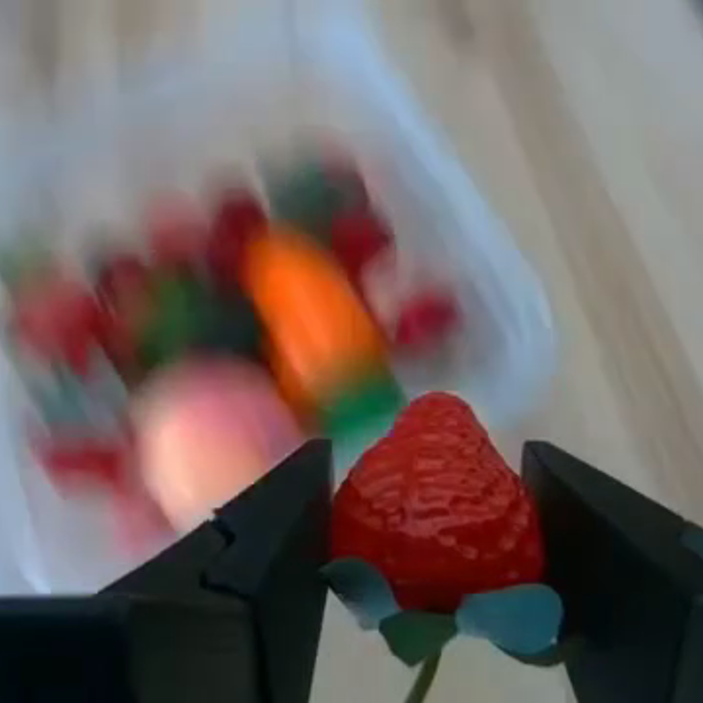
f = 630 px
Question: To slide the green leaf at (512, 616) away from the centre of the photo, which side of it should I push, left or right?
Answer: Left.

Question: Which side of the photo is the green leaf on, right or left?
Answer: Right.

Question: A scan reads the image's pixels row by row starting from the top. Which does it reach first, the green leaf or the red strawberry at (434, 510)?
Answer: The red strawberry.

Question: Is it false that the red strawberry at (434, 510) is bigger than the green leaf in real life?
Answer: No.

